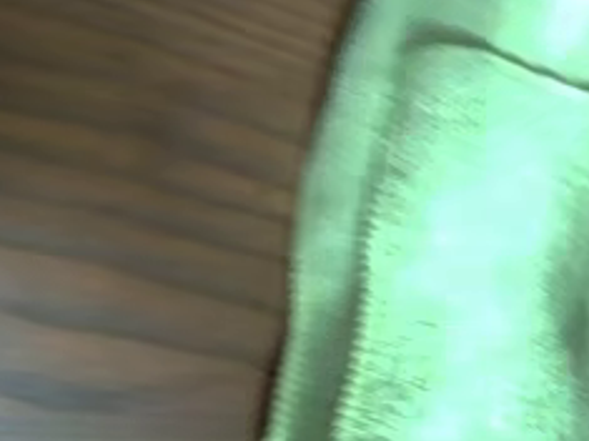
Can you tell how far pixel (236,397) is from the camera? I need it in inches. 8.9 inches.
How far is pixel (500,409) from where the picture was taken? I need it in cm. 24.6 centimeters.
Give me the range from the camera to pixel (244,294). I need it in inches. 8.8 inches.
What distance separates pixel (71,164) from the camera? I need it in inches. 8.0 inches.
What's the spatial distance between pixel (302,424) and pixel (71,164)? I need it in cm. 9.3 centimeters.
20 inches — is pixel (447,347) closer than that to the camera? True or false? True.
